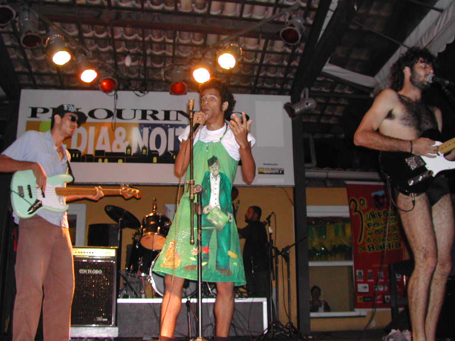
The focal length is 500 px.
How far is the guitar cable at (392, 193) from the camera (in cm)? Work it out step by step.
Edge pixels: (385, 182), (415, 204)
True size ≈ 20.8 cm
Apparent size = √((415 − 385)² + (204 − 182)²) = 37 px
Depth = focal length × true size ÷ apparent size = 500 × 20.8 ÷ 37 = 281.1 cm
